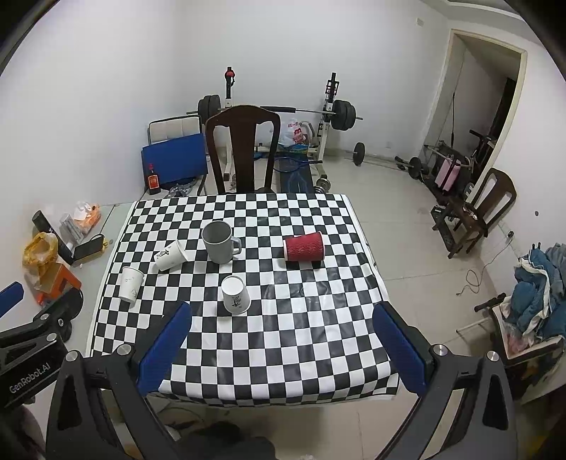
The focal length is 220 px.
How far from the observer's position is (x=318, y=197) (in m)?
0.833

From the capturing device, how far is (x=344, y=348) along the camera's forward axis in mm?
475

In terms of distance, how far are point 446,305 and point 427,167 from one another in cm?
209.5

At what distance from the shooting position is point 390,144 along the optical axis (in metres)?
2.405

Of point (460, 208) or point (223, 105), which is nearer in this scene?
point (460, 208)

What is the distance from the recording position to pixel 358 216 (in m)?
1.835

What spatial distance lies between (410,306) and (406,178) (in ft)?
6.198

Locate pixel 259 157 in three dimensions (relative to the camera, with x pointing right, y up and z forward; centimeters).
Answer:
(-23.6, 89.8, 225.6)

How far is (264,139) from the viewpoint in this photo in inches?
84.85

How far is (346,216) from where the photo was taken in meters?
0.778

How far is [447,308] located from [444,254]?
0.588m

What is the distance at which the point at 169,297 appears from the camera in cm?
52.7

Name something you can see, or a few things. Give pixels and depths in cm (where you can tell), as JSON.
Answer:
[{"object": "white paper cup", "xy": [130, 284], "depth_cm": 48.1}, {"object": "red ribbed paper cup", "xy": [304, 246], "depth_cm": 59.3}, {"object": "checkered table", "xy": [283, 354], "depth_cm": 46.3}, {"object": "grey mug", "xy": [219, 241]}, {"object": "dark wooden chair", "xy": [243, 149], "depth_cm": 115.1}]

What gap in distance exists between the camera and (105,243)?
1.993 ft

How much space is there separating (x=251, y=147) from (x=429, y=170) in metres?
2.720

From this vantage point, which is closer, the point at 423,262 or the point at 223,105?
the point at 423,262

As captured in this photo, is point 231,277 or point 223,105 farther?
point 223,105

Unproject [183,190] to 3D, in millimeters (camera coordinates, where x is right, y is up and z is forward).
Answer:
(-629, 317, 1273)
